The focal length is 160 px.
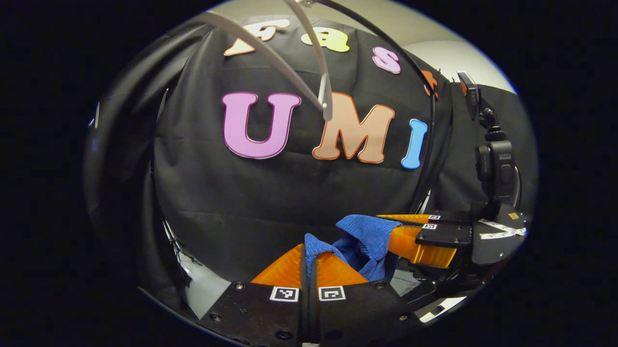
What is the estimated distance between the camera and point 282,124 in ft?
1.680

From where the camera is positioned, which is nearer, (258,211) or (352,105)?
(352,105)

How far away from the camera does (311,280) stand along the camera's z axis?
7.9 centimetres

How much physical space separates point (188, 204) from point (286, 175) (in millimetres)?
485

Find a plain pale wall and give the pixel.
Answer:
(449, 53)

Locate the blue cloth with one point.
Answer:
(364, 243)

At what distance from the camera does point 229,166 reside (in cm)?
53.6

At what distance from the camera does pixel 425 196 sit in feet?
2.085

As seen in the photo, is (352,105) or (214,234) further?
(214,234)

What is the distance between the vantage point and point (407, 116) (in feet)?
1.903

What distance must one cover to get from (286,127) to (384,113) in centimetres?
40.7

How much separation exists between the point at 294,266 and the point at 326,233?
26.04 inches

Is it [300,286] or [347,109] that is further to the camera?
[347,109]

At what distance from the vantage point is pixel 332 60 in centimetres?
43.2

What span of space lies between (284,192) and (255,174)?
0.462ft

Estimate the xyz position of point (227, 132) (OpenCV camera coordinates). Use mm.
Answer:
(-299, -184, 494)

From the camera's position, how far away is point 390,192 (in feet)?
2.154

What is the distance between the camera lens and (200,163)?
505 mm

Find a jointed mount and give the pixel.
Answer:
(497, 164)

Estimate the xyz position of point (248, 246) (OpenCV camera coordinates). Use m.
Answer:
(-0.296, 0.398, 0.651)
